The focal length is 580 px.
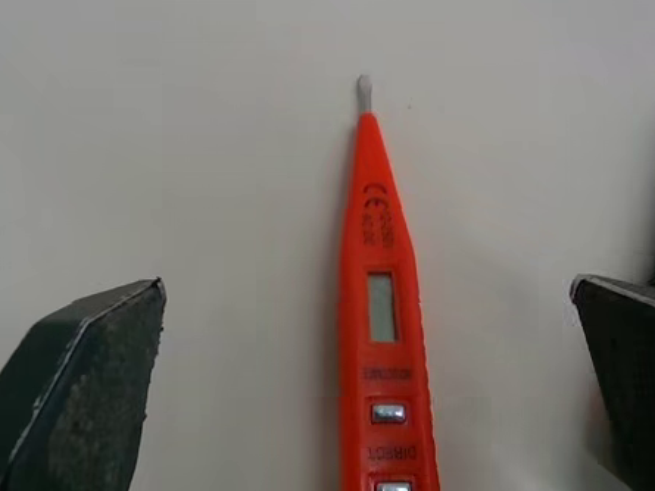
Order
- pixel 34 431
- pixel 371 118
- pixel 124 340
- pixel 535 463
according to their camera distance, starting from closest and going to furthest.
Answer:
pixel 34 431 < pixel 124 340 < pixel 535 463 < pixel 371 118

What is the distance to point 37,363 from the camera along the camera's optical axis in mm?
64

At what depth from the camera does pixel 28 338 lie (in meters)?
0.067

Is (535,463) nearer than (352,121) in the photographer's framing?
Yes

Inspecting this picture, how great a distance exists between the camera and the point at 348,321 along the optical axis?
12.2cm

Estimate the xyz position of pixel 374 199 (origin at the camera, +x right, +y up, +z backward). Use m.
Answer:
(0.011, 0.011, -0.138)

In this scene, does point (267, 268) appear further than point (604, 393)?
Yes

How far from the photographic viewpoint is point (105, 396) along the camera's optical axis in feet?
0.240

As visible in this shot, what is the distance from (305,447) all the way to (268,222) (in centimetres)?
5.5

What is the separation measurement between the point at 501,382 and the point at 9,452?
0.307ft

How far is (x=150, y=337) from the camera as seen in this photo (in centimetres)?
9.2

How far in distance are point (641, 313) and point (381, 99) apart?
0.349 ft

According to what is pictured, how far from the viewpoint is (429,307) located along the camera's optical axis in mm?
129

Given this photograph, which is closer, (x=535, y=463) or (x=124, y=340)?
(x=124, y=340)

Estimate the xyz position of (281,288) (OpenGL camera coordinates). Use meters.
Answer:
(-0.010, -0.010, -0.131)

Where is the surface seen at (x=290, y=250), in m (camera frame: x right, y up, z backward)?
(-0.009, -0.001, -0.137)

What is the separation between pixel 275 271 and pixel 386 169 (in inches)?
1.48

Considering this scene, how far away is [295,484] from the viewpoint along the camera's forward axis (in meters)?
0.109

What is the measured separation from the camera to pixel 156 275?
0.131 meters

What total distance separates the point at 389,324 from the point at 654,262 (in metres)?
0.071

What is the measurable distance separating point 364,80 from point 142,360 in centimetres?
11.2

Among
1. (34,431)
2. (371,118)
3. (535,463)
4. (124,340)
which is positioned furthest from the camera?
(371,118)

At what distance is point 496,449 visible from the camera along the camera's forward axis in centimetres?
11.3
